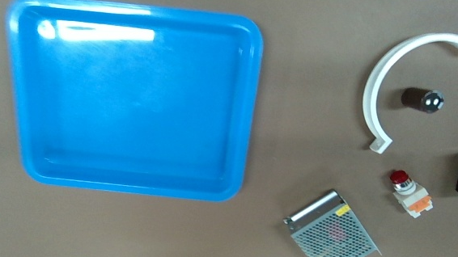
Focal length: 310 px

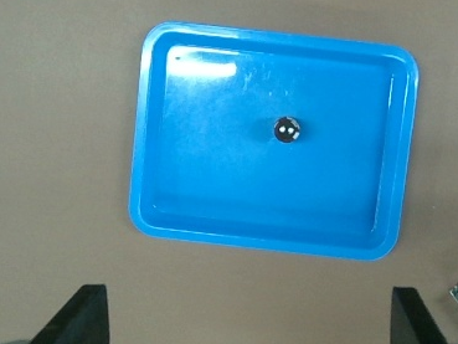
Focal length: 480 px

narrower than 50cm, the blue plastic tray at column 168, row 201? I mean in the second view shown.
Yes
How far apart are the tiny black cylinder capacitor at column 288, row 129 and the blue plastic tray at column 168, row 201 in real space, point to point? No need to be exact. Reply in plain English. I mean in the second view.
~19cm
